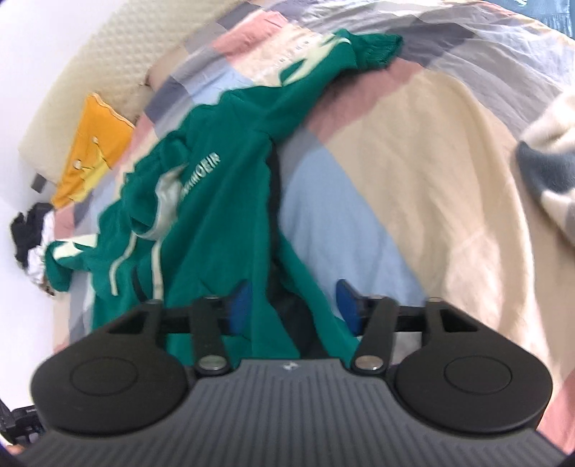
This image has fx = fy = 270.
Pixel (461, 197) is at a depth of twenty-four centimetres.
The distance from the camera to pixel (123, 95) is ninety-two centimetres.
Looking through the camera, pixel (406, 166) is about thirty centimetres away.
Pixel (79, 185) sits ninety centimetres from the camera.
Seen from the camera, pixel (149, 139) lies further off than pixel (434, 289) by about fifty-three centimetres.
